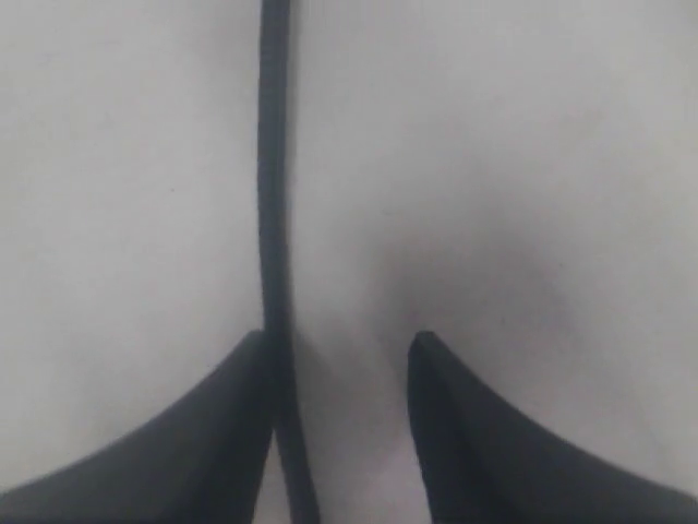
1. I need to know which is nearer the camera, the point at (232, 453) or the point at (84, 22).
point at (232, 453)
2. Determine whether the point at (37, 425) is located at a distance greater than 8 cm from the camera. Answer yes or no.
Yes
3. What distance is the point at (232, 223) from the camera at? I need it in centimeters. Number only.
13.2
4. Which of the point at (488, 325) and the point at (563, 469) is at the greater distance from the camera?
point at (488, 325)
5. What depth would a depth sensor at the camera report for the point at (408, 82)? I need it in centimeters. Number only.
12.7
